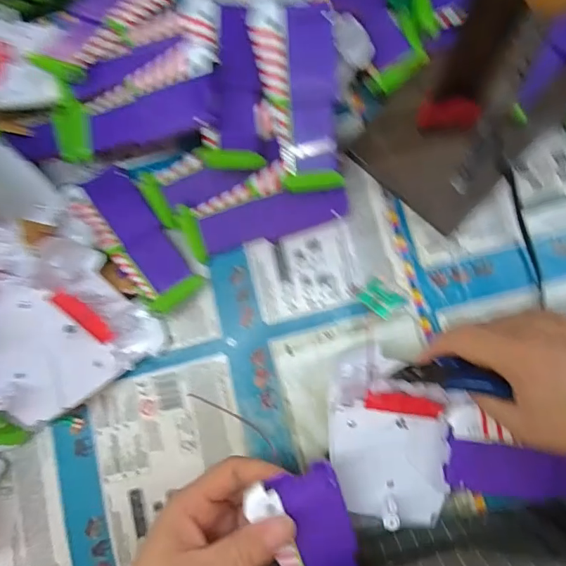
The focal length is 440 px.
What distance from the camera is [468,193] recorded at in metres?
0.30

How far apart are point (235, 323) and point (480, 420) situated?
177 mm

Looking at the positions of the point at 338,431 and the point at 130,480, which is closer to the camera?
the point at 338,431

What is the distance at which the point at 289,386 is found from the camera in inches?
12.54

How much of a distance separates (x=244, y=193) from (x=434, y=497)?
0.24m

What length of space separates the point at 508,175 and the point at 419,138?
0.213 ft

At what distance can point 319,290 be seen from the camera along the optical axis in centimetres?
32.2

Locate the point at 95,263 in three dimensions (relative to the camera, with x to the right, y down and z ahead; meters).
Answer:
(-0.130, -0.014, 0.318)

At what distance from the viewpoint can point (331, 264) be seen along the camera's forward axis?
32.1cm

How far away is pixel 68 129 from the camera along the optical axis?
33.4 cm

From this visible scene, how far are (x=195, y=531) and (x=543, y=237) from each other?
292 millimetres

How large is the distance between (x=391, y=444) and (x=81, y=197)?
28.0cm

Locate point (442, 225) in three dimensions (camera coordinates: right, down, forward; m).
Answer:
(0.112, -0.041, 0.306)

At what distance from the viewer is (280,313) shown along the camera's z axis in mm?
326

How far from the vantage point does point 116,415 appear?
336 mm

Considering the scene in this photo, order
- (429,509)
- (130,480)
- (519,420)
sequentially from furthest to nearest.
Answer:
(130,480) → (429,509) → (519,420)

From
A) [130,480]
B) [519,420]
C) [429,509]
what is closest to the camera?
[519,420]

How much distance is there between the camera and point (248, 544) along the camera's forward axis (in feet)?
0.78

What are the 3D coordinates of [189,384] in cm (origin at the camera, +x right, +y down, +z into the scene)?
(-6.8, 7.4, 33.0)

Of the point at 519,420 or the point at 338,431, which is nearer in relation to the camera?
the point at 519,420

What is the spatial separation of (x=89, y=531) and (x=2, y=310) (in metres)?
0.17

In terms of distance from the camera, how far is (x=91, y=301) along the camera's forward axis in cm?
31.6

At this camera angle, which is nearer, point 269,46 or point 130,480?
point 269,46
